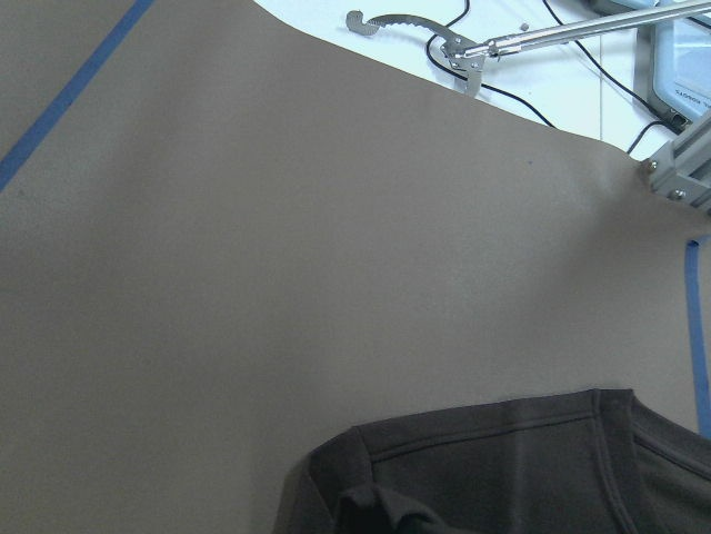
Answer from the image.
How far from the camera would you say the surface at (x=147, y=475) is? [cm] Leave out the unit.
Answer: 21.2
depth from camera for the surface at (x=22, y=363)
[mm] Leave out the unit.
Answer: 221
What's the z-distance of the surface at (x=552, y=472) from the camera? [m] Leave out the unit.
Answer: 0.255
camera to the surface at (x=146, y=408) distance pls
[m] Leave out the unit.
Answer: 0.224
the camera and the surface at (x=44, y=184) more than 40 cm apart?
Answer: No.
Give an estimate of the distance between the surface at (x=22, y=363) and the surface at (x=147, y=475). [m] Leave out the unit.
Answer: 0.073
